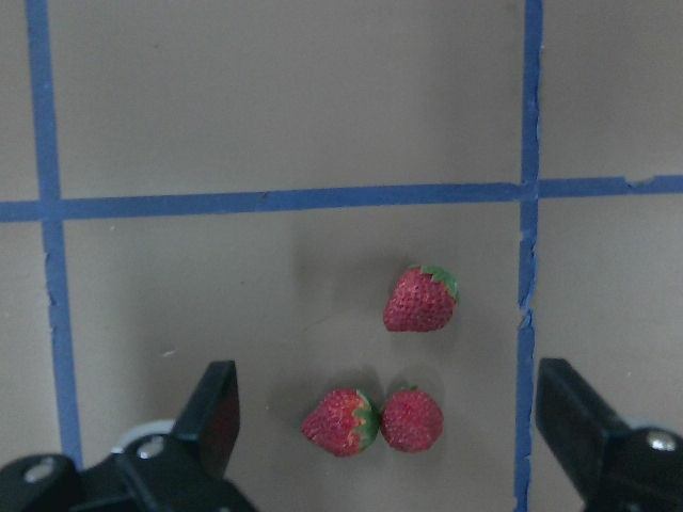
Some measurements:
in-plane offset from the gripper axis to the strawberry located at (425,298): 0.022 m right, 0.003 m up
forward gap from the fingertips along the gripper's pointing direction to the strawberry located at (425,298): 0.077 m
